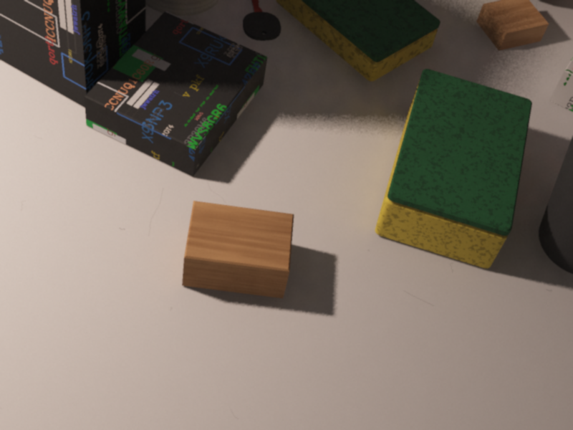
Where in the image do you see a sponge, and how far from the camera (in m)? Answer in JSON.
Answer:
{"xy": [457, 169], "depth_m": 0.516}

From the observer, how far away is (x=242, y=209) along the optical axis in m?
0.493

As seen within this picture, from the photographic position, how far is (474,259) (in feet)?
1.710

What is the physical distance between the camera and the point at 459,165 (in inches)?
20.41

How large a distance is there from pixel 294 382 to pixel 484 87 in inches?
8.92

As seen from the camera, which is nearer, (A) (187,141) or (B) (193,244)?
(B) (193,244)

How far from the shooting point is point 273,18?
62.9cm

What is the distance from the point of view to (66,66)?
539 mm

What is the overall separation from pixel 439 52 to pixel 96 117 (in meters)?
0.249

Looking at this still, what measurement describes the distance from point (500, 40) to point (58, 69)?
30.9 cm

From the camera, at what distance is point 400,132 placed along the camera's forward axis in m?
0.584

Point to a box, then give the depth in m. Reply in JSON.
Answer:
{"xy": [175, 92], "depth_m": 0.542}

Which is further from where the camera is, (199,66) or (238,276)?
(199,66)

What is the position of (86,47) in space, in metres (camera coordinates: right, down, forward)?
(-0.117, -0.098, 0.521)

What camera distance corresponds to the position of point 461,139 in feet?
1.742

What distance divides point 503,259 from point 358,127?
5.01 inches

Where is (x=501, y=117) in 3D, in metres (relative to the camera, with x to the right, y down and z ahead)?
(0.131, -0.060, 0.547)

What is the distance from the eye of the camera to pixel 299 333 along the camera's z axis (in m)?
0.485

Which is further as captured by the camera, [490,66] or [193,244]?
[490,66]
